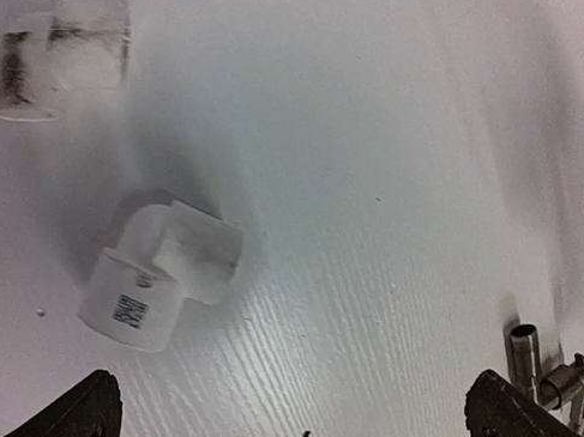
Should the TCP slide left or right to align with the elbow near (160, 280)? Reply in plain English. That's left.
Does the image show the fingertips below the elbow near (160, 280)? Yes.
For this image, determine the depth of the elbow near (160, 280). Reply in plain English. It's 5.8 in away.
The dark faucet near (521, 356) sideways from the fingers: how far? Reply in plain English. Just about 6.0 in right.
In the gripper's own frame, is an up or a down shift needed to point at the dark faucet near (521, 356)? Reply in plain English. Move the gripper down.
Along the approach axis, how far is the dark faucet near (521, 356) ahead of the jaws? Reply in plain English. The dark faucet near (521, 356): 4.0 in.
